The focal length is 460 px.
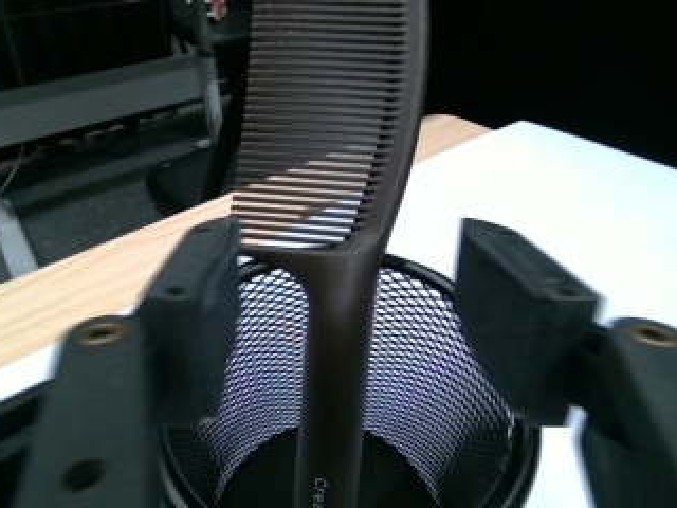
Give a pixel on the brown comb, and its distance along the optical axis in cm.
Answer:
(335, 159), 10.0 cm

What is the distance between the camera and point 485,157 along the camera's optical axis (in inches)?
16.19

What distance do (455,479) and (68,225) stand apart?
1563mm

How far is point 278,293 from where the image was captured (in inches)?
5.41

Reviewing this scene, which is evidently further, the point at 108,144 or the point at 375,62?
the point at 108,144

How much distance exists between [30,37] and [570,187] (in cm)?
174.1

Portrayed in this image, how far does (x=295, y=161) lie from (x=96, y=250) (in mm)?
280

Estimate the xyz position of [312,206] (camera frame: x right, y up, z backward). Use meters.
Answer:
(-0.006, 0.010, -0.101)

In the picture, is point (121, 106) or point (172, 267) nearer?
point (172, 267)

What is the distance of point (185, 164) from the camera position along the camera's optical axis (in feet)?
2.810

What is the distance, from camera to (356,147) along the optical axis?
100 millimetres

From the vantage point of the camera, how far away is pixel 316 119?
3.93 inches

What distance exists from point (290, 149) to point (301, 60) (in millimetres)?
19

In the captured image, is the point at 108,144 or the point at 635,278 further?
the point at 108,144

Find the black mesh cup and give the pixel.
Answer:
(419, 358)

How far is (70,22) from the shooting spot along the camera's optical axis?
1509mm

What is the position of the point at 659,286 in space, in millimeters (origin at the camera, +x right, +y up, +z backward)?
(193, -20, -285)

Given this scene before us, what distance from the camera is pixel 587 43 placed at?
94.5 cm

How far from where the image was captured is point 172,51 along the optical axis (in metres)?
1.785
